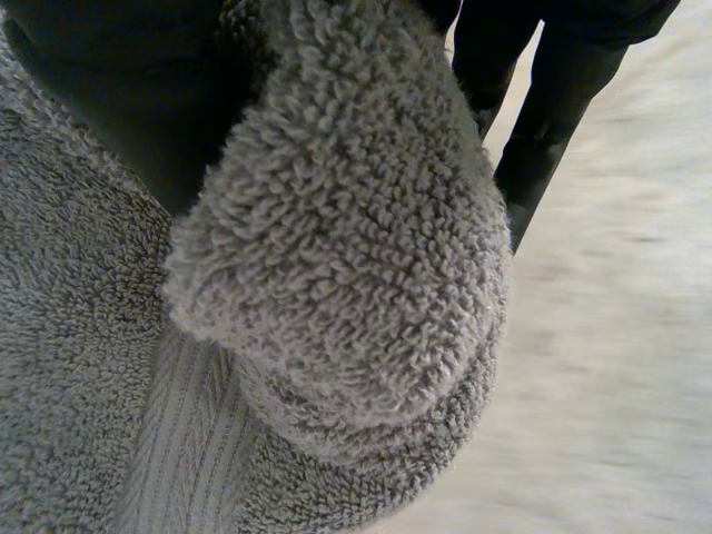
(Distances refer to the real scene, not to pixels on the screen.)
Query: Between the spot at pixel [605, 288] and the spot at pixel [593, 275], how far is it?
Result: approximately 0.8 inches
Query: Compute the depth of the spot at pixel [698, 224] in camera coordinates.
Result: approximately 19.9 inches
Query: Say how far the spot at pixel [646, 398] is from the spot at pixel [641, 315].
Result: approximately 3.5 inches
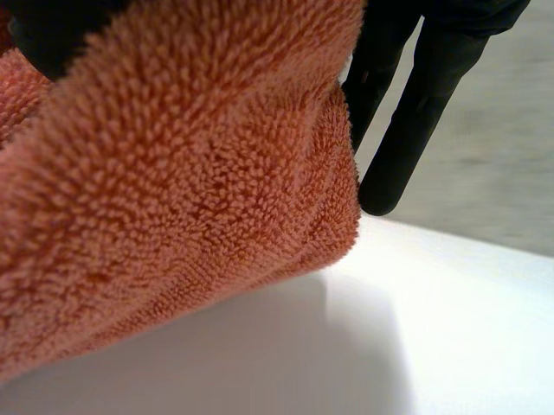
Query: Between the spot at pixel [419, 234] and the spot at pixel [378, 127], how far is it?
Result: approximately 6.4 inches
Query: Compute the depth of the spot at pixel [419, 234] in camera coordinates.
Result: approximately 17.6 inches
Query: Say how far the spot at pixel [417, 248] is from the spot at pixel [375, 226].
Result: approximately 2.6 inches
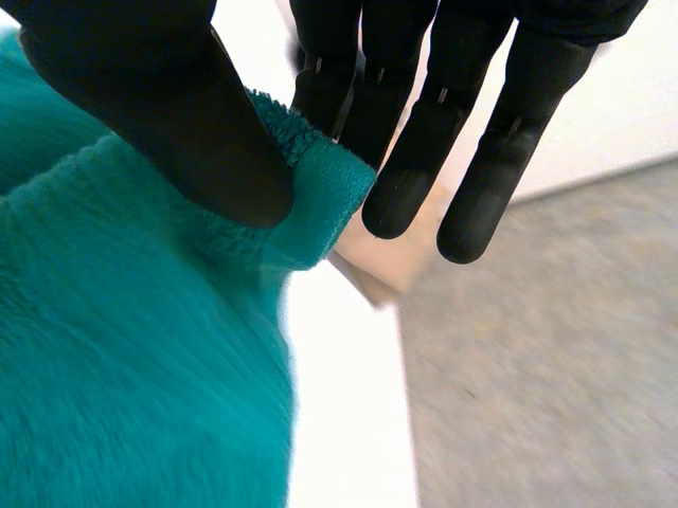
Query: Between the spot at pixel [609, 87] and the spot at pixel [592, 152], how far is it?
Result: approximately 4.9 inches
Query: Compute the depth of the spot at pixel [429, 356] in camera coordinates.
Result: approximately 27.7 inches
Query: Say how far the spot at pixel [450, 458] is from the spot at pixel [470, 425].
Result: approximately 2.2 inches
